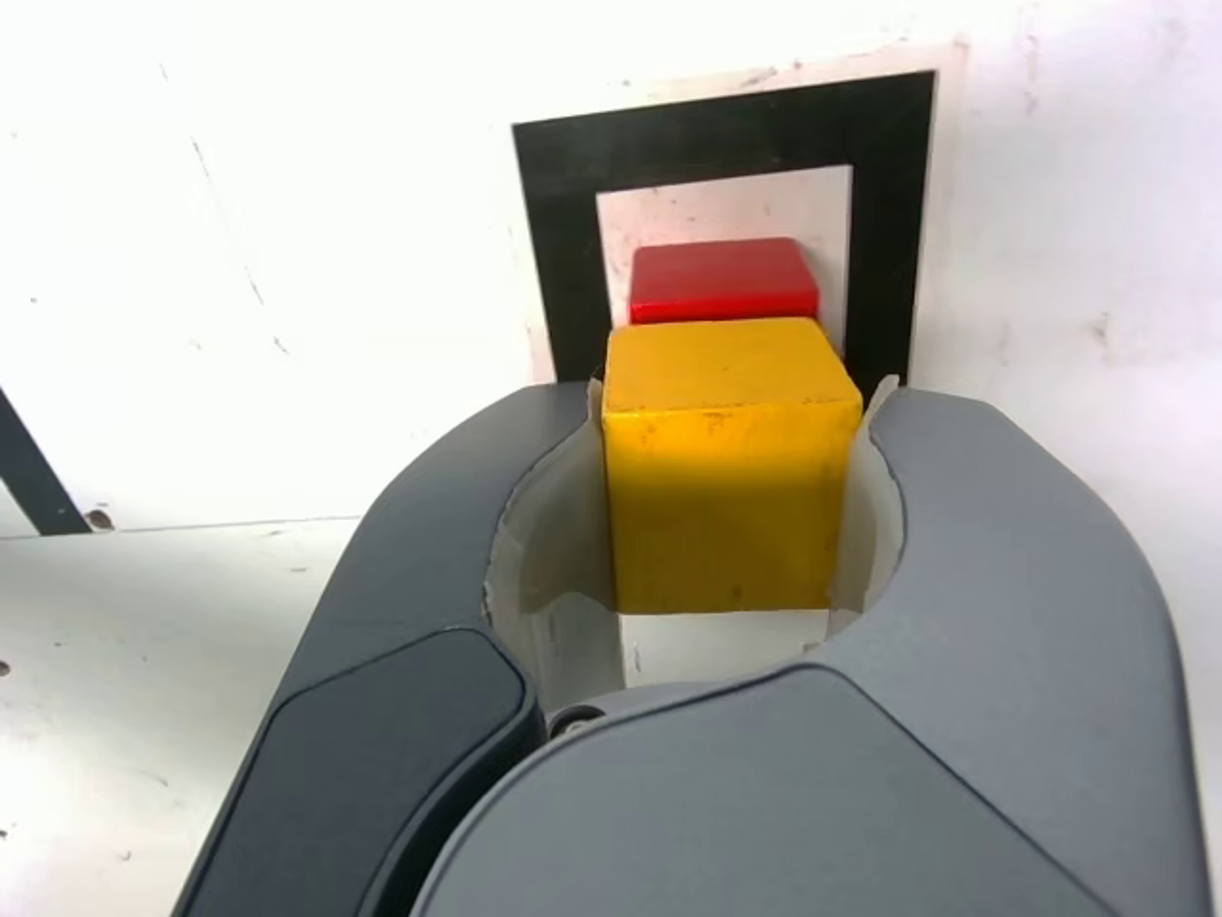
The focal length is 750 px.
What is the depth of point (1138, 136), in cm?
17.0
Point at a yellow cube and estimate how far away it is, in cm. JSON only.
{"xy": [732, 419], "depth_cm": 11.3}
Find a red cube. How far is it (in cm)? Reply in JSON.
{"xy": [739, 277], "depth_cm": 16.2}
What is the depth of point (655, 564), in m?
0.121
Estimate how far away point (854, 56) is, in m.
0.165
